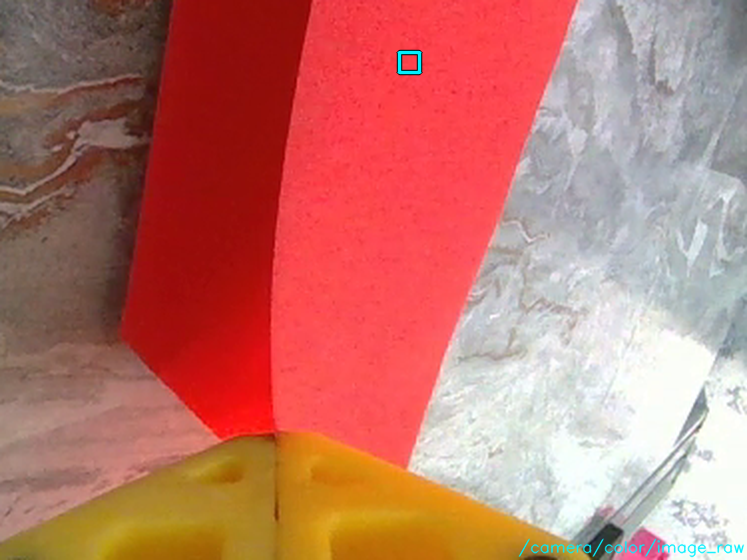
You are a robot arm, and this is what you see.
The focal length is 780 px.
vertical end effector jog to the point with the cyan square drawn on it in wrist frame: up by 4.5 cm
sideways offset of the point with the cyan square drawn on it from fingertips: right by 1.6 cm
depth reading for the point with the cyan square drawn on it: 9.2 cm
